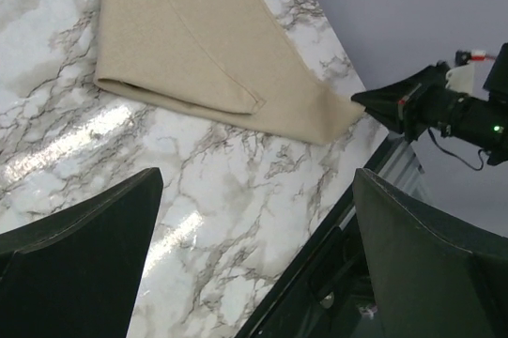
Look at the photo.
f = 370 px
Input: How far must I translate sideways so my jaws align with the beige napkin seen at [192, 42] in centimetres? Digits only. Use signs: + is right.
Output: -9.8
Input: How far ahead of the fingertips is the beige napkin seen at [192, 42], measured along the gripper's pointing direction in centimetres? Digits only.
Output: 32.2
